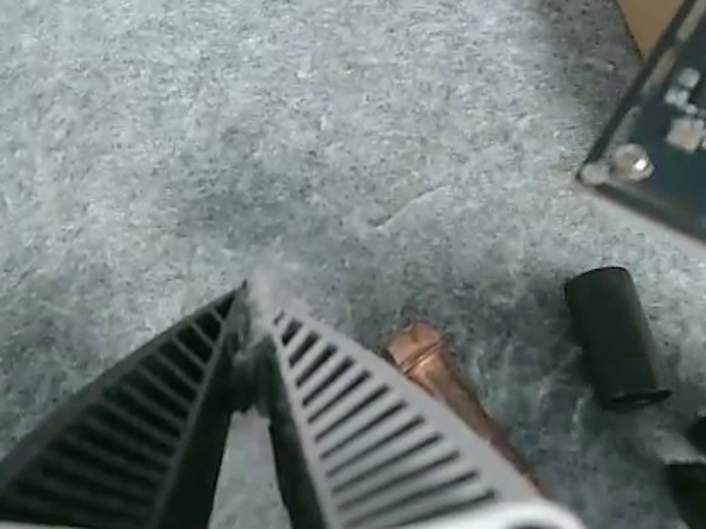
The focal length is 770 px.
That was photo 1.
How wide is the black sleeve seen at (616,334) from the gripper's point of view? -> 0.018 meters
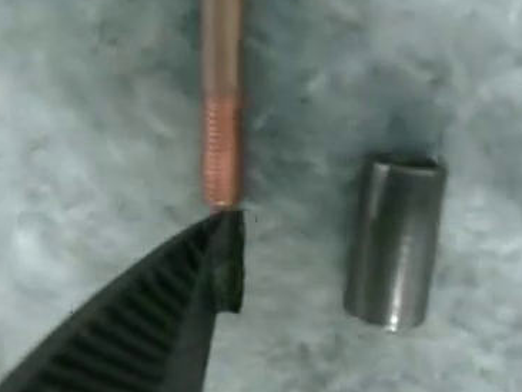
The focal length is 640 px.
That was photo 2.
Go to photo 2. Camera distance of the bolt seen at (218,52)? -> 0.137 meters
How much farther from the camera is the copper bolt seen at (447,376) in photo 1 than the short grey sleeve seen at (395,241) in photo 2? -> 0.070 meters
